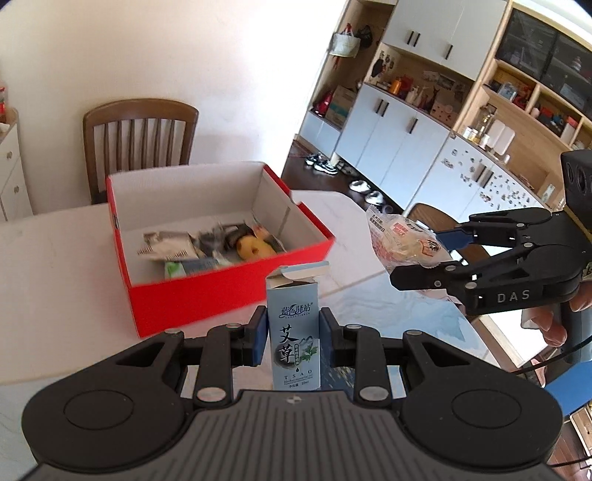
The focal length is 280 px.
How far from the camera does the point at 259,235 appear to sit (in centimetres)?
45.0

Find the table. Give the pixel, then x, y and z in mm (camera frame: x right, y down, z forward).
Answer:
[56, 266], at (-357, 32, 303)

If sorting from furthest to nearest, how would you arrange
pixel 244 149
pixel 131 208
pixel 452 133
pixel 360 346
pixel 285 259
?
pixel 452 133
pixel 244 149
pixel 131 208
pixel 285 259
pixel 360 346

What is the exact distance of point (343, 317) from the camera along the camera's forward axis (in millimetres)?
428

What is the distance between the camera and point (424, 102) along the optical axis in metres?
2.07

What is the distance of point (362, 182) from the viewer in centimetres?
254.5

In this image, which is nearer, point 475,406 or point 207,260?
point 475,406

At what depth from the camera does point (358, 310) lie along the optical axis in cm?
44.9

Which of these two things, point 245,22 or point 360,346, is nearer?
point 360,346

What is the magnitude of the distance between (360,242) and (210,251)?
34.7cm

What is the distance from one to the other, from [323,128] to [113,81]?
7.782ft

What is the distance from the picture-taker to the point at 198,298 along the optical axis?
11.70 inches

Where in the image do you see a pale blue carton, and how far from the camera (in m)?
(294,333), 0.138 m

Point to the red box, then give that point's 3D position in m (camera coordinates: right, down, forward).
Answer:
(229, 292), at (-0.076, 0.057, 0.327)

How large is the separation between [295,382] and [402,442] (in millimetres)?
106

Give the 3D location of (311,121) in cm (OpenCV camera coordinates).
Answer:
(20.9, -139.4, 287.1)

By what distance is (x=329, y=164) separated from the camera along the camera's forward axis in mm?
2725

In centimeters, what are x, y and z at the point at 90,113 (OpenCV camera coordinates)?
(-68.9, -45.2, 67.6)

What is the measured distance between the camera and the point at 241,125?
115.3 centimetres

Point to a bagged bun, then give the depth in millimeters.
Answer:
(400, 241), 192 millimeters

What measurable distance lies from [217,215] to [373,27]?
3.07m
